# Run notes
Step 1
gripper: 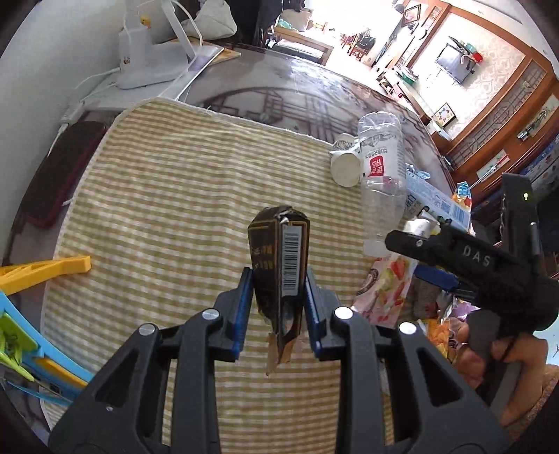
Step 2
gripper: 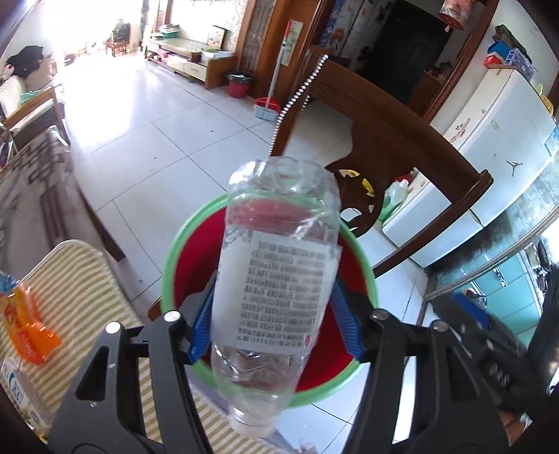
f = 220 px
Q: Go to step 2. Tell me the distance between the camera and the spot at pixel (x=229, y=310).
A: Close to 8.4 centimetres.
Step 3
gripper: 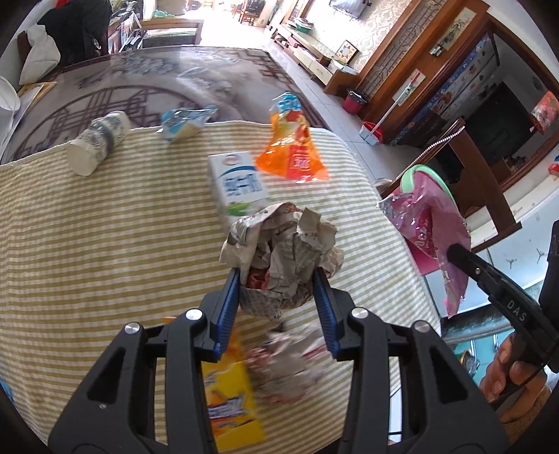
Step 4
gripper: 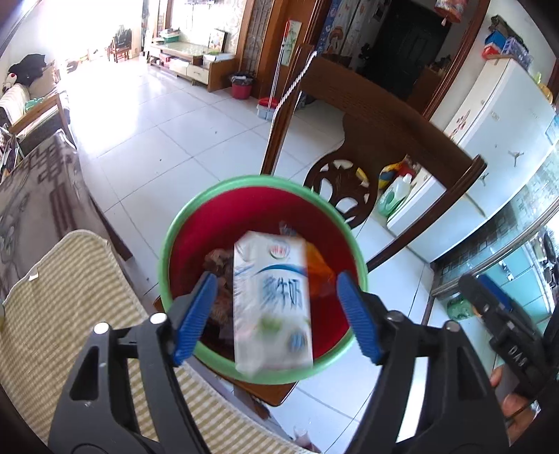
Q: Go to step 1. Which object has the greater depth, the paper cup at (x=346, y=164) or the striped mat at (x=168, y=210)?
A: The paper cup lies farther out.
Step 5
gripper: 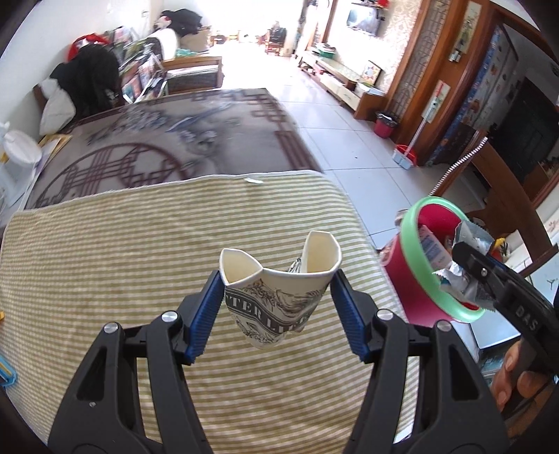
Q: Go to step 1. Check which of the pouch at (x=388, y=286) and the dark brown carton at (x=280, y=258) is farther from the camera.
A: The pouch is further.
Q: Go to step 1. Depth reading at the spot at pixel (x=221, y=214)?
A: Around 20.9 centimetres.
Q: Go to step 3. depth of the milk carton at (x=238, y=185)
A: The camera is 21.7 centimetres from the milk carton at (x=238, y=185).
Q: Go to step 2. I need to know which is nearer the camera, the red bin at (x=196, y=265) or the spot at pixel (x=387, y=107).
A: The red bin at (x=196, y=265), I think.
